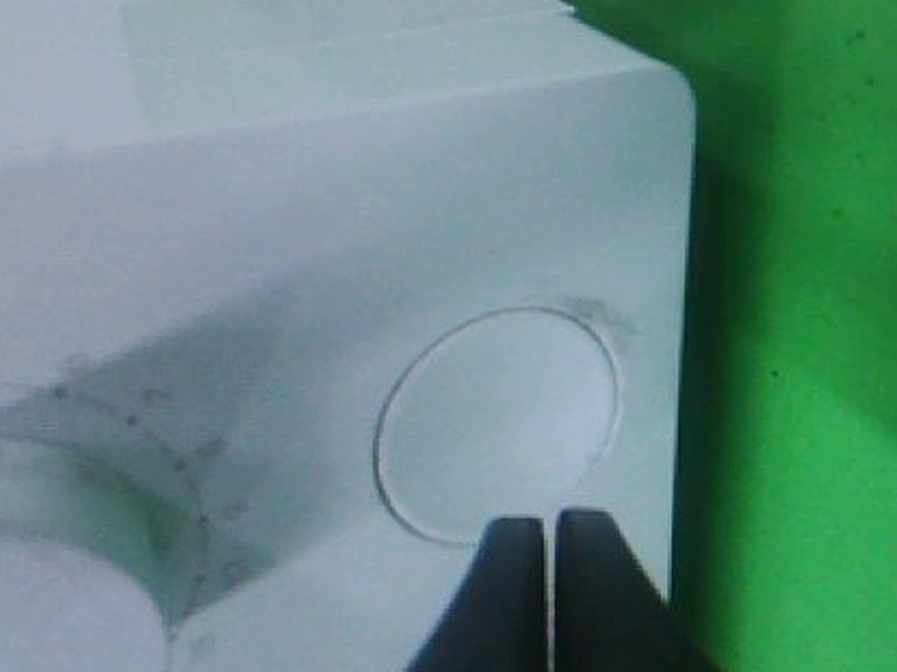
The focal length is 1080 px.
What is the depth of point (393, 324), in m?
0.125
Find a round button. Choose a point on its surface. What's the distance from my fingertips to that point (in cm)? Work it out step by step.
Where the fingertips would meet: pixel (528, 592), depth ~ 12.0 cm
Round button: pixel (495, 423), depth ~ 13.7 cm
Forward = object depth - fingertip depth = 13.7 - 12.0 = 1.7 cm
Right of the fingertips ~ -0.4 cm
Down from the fingertips ~ -1.7 cm
Straight-line distance = sqrt(forward**2 + right**2 + down**2) = sqrt(1.7**2 + (-0.4)**2 + (-1.7)**2) = 2.4 cm
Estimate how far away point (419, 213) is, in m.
0.121
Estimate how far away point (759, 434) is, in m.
0.160
